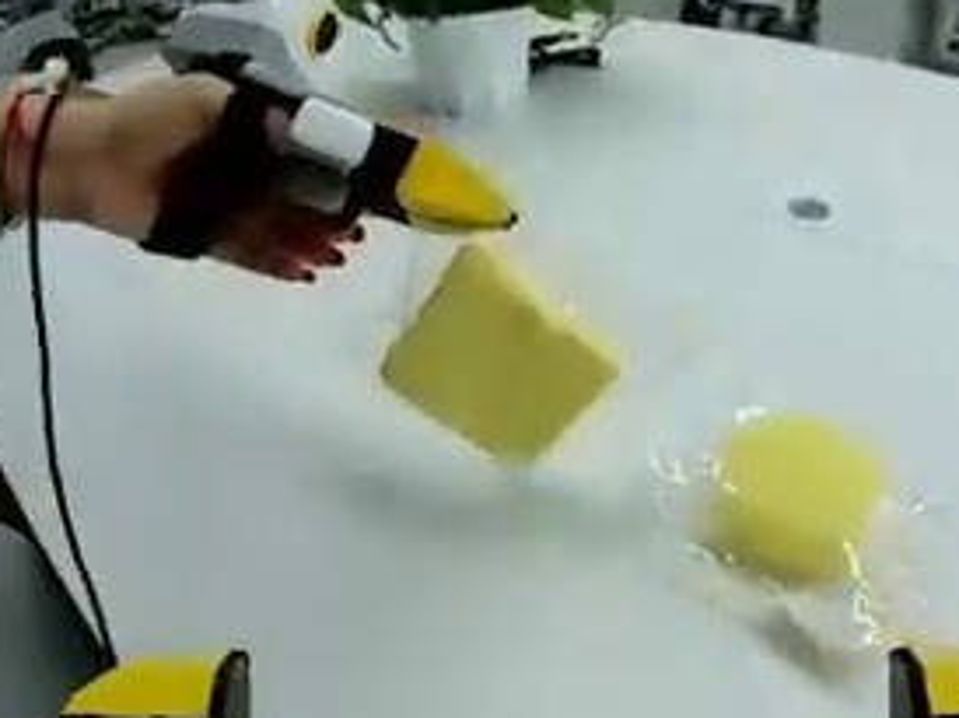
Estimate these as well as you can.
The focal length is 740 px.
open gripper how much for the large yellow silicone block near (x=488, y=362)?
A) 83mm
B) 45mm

A)

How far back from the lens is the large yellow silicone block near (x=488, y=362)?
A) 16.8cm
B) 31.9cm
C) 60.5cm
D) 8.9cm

B)

